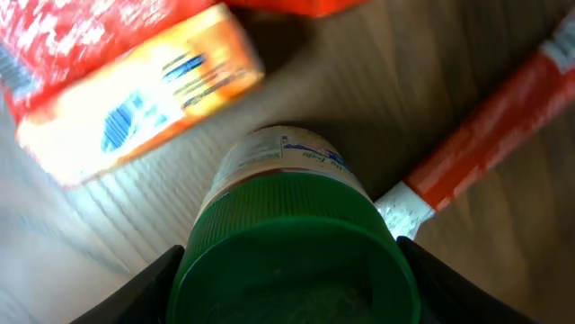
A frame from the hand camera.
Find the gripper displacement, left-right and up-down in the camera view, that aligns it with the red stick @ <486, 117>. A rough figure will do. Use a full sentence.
The lateral and vertical move bringing the gripper in line with the red stick @ <486, 117> is 9 cm right and 3 cm up.
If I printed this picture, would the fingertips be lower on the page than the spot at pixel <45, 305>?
No.
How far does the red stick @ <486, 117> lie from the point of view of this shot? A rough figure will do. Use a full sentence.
The red stick @ <486, 117> has a depth from the camera of 14 cm.
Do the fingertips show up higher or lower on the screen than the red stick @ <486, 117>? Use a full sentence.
In the image, the fingertips appear lower than the red stick @ <486, 117>.
